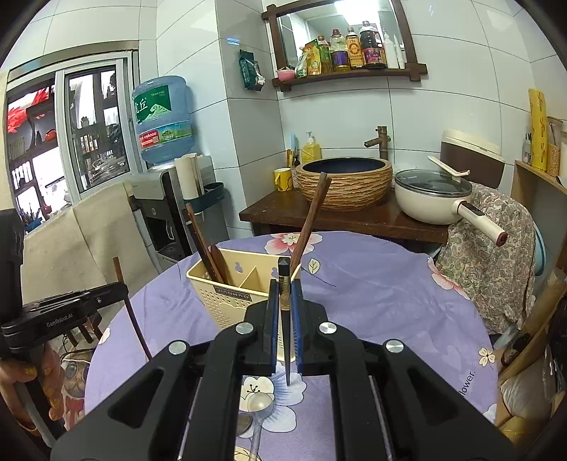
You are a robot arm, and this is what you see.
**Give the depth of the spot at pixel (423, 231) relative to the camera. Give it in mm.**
Looks like 563 millimetres.

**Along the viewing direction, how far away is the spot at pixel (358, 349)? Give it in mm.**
The camera is 62 millimetres from the spot at pixel (358, 349).

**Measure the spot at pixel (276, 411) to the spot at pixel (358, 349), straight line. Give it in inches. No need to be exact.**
Just about 10 inches.

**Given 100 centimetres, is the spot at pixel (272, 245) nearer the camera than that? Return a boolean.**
true

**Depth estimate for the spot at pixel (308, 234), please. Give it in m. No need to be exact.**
The depth is 0.25 metres.

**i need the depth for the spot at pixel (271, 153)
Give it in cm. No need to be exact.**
108 centimetres or so.

